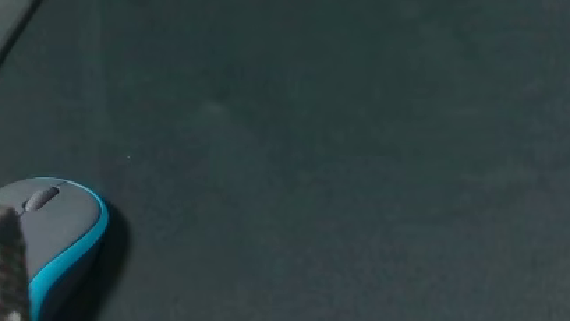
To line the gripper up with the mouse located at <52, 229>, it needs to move 4.7 in left.
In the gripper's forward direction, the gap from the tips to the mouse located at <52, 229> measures 8.5 in.
